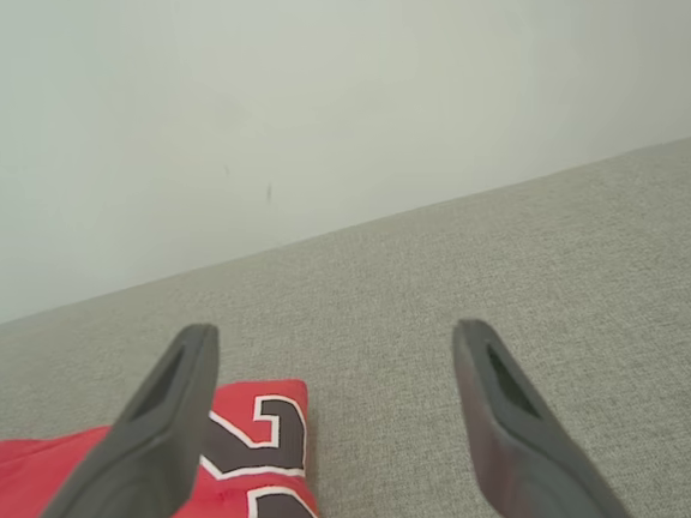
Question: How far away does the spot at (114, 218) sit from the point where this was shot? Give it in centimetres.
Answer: 65.2 cm

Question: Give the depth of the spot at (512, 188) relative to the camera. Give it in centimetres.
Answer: 45.0 cm

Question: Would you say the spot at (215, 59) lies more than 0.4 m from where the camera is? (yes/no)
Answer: yes

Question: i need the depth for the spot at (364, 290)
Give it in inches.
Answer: 13.7 in

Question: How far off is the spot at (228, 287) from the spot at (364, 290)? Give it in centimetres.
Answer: 12.0 cm

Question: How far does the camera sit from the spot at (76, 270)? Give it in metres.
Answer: 0.677 m

